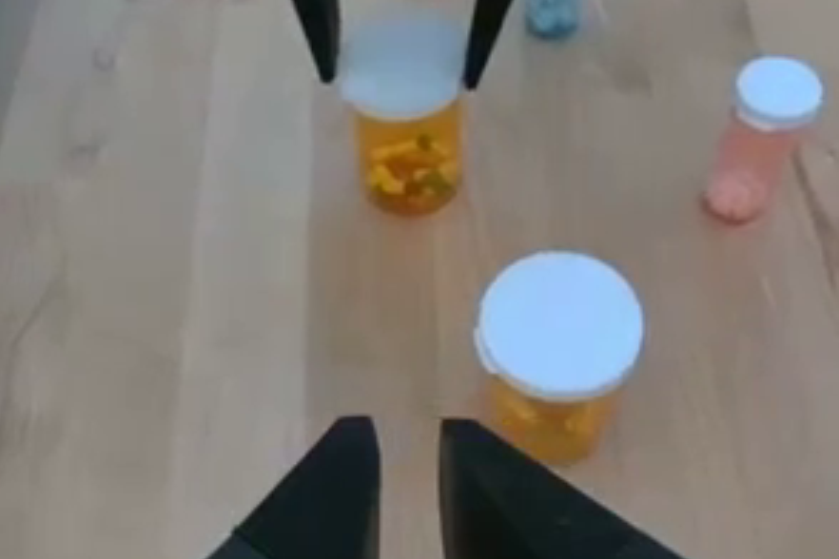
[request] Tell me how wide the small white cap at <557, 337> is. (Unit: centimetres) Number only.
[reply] 4.4
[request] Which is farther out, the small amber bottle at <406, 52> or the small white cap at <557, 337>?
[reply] small amber bottle
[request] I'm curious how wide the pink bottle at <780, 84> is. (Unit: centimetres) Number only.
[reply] 2.3
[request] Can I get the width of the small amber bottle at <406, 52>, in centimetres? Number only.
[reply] 3.7
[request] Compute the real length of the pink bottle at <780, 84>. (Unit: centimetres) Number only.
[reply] 6.2
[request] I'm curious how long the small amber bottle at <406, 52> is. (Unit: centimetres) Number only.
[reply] 7.2
